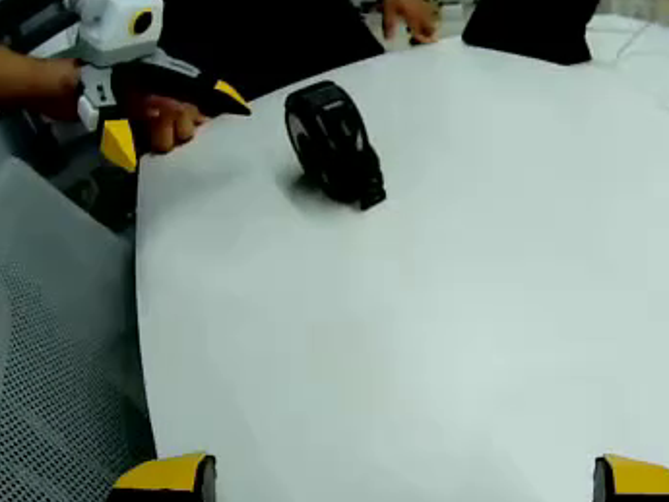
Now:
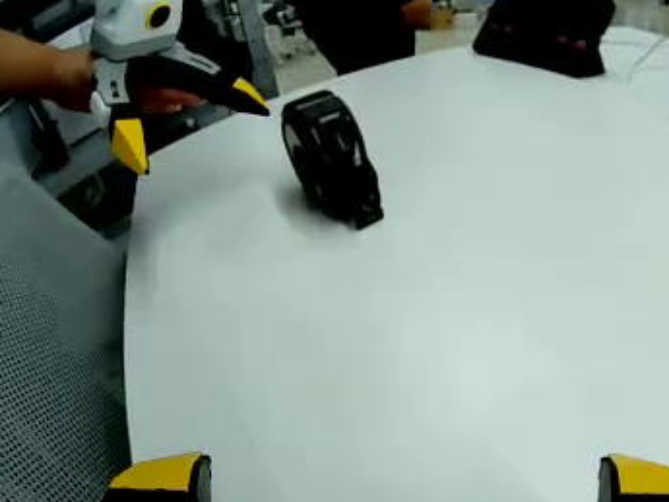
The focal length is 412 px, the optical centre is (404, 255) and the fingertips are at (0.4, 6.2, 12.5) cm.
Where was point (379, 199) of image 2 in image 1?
[381, 181]
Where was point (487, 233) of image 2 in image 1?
[485, 212]
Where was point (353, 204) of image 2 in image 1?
[358, 187]
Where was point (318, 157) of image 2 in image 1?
[324, 144]
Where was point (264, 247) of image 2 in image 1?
[268, 233]
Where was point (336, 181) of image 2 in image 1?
[340, 166]
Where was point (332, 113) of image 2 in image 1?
[335, 101]
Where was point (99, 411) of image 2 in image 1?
[111, 400]
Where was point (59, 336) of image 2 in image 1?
[70, 326]
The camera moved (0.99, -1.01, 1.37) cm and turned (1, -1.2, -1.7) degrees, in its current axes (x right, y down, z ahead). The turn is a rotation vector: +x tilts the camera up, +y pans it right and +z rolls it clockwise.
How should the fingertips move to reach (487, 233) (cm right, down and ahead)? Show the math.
Match in image 1: (485, 212)
Lens distortion: too large to triangulate
Estimated depth ≈ 28.0 cm
Right of the camera ≈ 5.8 cm
Down from the camera ≈ -1.6 cm
From the fingertips = (right, down, depth) - fingertips = (5.8, -1.6, 28.0) - (0.4, 6.2, 12.5) = (5.4, -7.8, 15.5) cm
Between the fingers? no
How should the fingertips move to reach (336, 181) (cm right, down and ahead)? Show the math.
Match in image 1: (340, 166)
Lens distortion: small
Corrected for the turn = (340, 166) rotated by (-1, 1.2, 1.7) degrees = (352, 172)
Disparity in x = 352 - 336 = 16 px
Pixels from centre = 352 - 404 = -52 px
Depth = (focal length * move right - pixels from centre * move ahead) / disparity = (412 * 0.99 - (-52) * 1.37) / 16 = (407.88 - (-71.24)) / 16 = 479.12 / 16 = 29.9 cm
Right of the camera ≈ -5.0 cm
Down from the camera ≈ -5.6 cm
From the fingertips = (right, down, depth) - fingertips = (-5.0, -5.6, 29.9) - (0.4, 6.2, 12.5) = (-5.4, -11.8, 17.4) cm
Between the fingers? no
